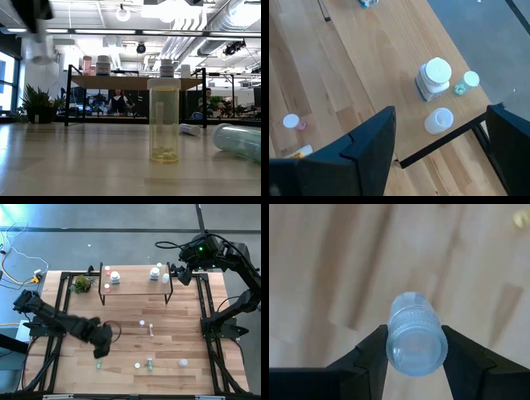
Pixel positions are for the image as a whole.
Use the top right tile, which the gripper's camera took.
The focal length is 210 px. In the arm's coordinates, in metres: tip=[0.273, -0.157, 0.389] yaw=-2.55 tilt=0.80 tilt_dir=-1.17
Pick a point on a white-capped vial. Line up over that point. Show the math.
White-capped vial: at (440, 121)
Spot straight below the gripper: (401, 153)
Error right in the image ~ 0.048 m
Error up in the image ~ 0.040 m
Image right, in the arm's axes = (cos(yaw), sin(yaw)) = (cos(-2.55), sin(-2.55)) = (-0.830, -0.558)
Image up, in the arm's axes = (-sin(yaw), cos(yaw)) = (0.558, -0.830)
Move = error right * image right + error up * image up = 0.048 * (-0.830, -0.558) + 0.040 * (0.558, -0.830) = (-0.018, -0.060) m
Goal = tip + move = (0.273, -0.157) + (-0.018, -0.060) = (0.255, -0.217) m
Length of the move = sqrt((-0.018)**2 + (-0.060)**2) = 0.063 m
Lined up before the move (within 0.02 m)? 0.063 >= 0.02, so no
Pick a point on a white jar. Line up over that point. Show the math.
White jar: at (435, 78)
Spot straight below the gripper: (401, 153)
Error right in the image ~ 0.037 m
Error up in the image ~ 0.094 m
Image right, in the arm's axes = (cos(yaw), sin(yaw)) = (cos(-2.55), sin(-2.55)) = (-0.830, -0.558)
Image up, in the arm's axes = (-sin(yaw), cos(yaw)) = (0.558, -0.830)
Move = error right * image right + error up * image up = 0.037 * (-0.830, -0.558) + 0.094 * (0.558, -0.830) = (0.022, -0.099) m
Goal = tip + move = (0.273, -0.157) + (0.022, -0.099) = (0.295, -0.256) m
Length of the move = sqrt(0.022**2 + (-0.099)**2) = 0.101 m
Lined up before the move (within 0.02 m)? 0.101 >= 0.02, so no
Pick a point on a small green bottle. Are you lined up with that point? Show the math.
Small green bottle: at (467, 82)
Spot straight below the gripper: (401, 153)
Error right in the image ~ 0.096 m
Error up in the image ~ 0.103 m
Image right, in the arm's axes = (cos(yaw), sin(yaw)) = (cos(-2.55), sin(-2.55)) = (-0.830, -0.558)
Image up, in the arm's axes = (-sin(yaw), cos(yaw)) = (0.558, -0.830)
Move = error right * image right + error up * image up = 0.096 * (-0.830, -0.558) + 0.103 * (0.558, -0.830) = (-0.022, -0.139) m
Goal = tip + move = (0.273, -0.157) + (-0.022, -0.139) = (0.251, -0.296) m
Length of the move = sqrt((-0.022)**2 + (-0.139)**2) = 0.141 m
Lined up (within 0.02 m)? 0.141 >= 0.02, so no
